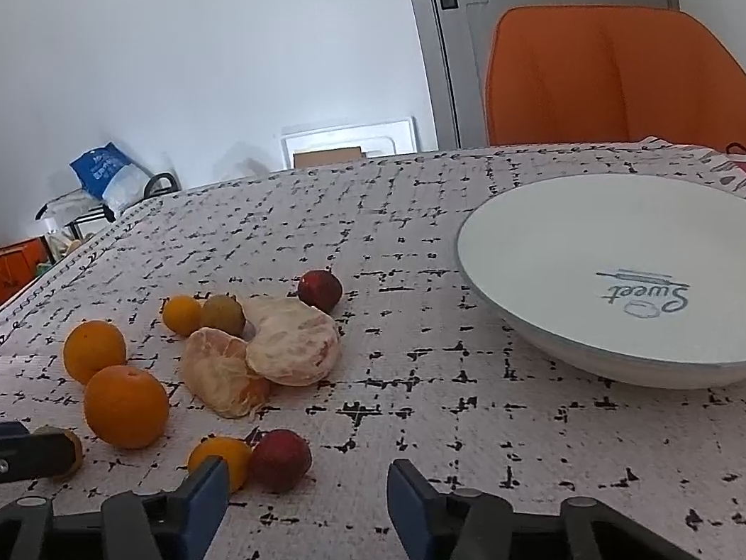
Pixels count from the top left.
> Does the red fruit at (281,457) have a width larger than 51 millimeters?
No
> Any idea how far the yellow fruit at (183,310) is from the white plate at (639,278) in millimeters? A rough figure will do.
268 millimeters
